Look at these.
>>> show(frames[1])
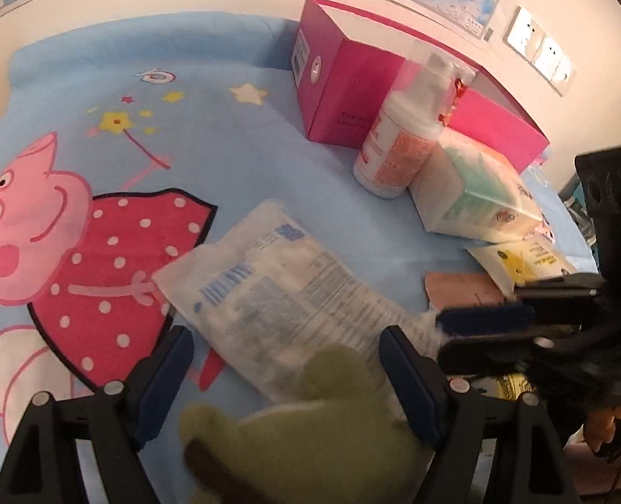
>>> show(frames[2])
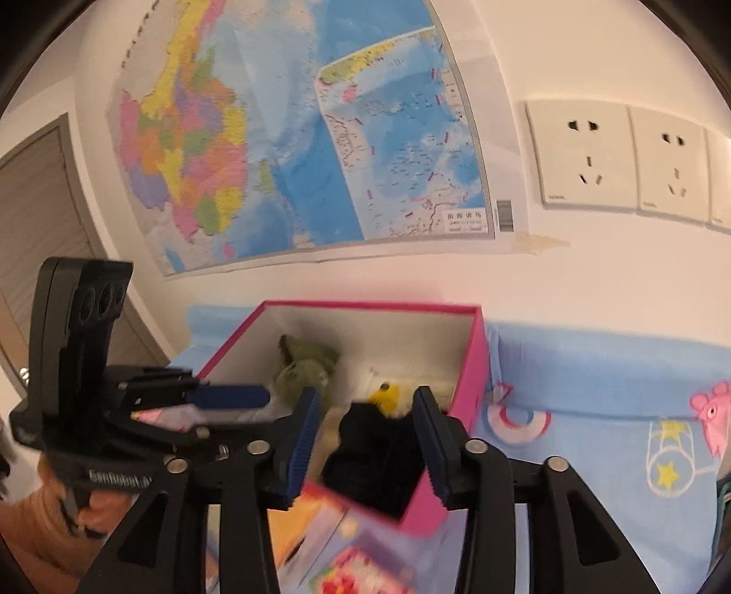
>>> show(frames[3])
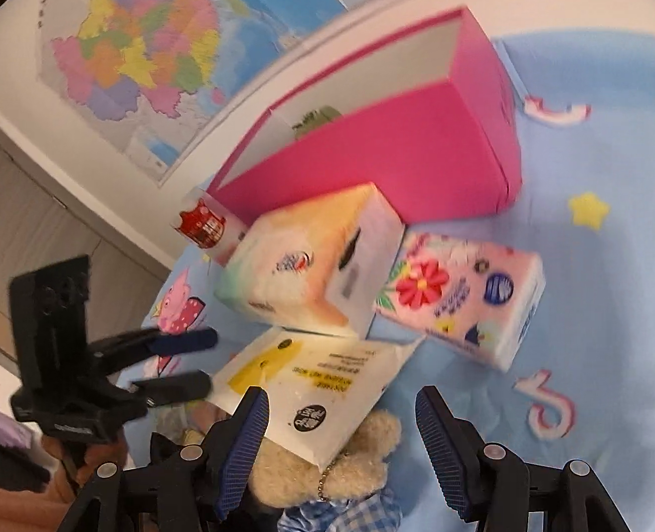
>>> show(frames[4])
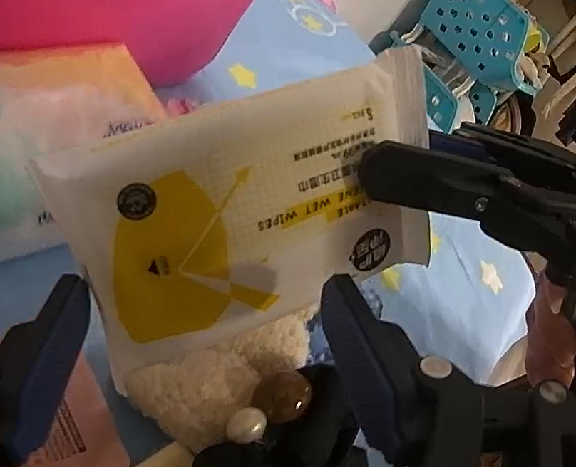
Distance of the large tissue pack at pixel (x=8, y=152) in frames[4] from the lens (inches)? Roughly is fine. 5 inches
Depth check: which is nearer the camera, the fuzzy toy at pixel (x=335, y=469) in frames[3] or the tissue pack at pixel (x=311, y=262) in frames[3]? the fuzzy toy
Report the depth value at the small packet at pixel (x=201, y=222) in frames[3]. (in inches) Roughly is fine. 10 inches
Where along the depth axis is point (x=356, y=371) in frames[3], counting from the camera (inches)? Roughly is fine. 6 inches
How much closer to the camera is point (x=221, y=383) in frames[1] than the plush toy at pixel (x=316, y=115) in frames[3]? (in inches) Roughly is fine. 7 inches
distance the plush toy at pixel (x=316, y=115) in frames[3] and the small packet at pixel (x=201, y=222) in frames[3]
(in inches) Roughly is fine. 6 inches
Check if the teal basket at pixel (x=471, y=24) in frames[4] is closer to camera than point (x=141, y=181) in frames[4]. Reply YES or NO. NO
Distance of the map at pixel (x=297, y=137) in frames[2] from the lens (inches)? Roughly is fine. 10 inches
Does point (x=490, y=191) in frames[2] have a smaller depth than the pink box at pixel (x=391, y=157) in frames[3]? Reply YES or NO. NO
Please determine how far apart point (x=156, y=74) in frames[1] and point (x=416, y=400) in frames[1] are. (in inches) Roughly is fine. 14 inches
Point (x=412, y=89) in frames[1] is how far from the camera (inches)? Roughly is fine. 6 inches
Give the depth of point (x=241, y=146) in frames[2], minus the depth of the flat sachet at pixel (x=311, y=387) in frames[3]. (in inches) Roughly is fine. 5 inches
